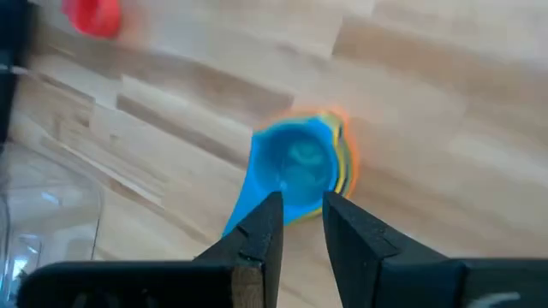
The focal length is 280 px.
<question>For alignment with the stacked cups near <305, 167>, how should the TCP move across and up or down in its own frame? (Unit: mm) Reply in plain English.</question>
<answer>Move 8 mm to the right and 27 mm down.</answer>
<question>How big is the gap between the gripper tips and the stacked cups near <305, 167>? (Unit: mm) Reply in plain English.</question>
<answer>Around 103 mm, I'd say.</answer>
